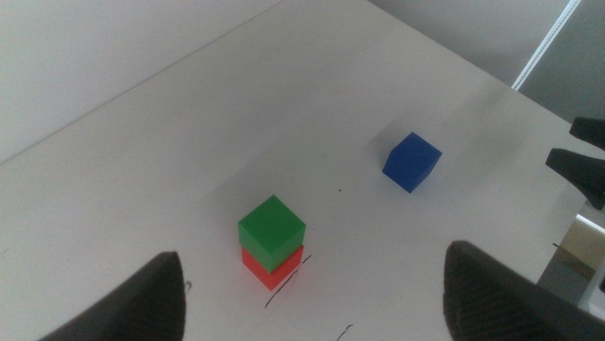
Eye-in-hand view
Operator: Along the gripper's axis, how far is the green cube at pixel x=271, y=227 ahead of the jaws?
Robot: 10.9 in more.
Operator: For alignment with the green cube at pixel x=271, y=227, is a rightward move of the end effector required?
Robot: No
